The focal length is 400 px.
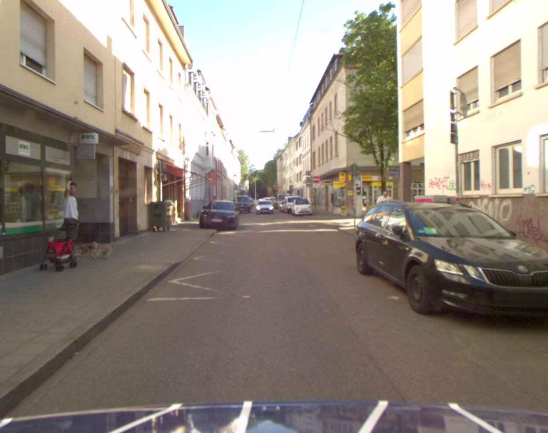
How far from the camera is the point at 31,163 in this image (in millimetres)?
8137

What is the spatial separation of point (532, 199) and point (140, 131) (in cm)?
1323

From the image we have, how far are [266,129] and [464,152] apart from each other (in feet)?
70.6

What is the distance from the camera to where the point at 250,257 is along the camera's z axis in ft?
36.3

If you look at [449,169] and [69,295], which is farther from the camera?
[449,169]

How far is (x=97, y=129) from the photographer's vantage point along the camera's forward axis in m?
11.3

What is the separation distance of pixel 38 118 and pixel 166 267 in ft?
13.9

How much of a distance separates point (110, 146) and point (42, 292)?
662 cm

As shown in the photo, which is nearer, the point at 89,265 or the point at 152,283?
the point at 152,283

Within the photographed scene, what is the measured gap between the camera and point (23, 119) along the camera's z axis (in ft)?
25.2

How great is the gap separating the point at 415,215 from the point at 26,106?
7.03 metres

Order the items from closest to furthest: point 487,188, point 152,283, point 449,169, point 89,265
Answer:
point 152,283
point 89,265
point 487,188
point 449,169

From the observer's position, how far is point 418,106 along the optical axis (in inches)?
692

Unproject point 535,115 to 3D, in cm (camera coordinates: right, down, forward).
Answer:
(637, -249, 1024)

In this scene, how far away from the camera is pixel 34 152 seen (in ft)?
27.1

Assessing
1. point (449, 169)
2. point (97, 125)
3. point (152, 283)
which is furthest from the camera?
point (449, 169)

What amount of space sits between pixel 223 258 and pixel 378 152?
23.4m

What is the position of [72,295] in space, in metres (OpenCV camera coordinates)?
(-3.39, 1.31, 6.52)

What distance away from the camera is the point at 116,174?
1307cm

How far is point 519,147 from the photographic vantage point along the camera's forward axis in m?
11.1

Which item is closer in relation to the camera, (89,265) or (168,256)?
(89,265)

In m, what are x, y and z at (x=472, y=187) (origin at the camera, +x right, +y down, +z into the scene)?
(6.40, -0.96, 13.50)

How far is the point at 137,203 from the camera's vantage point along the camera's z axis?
15.5 meters
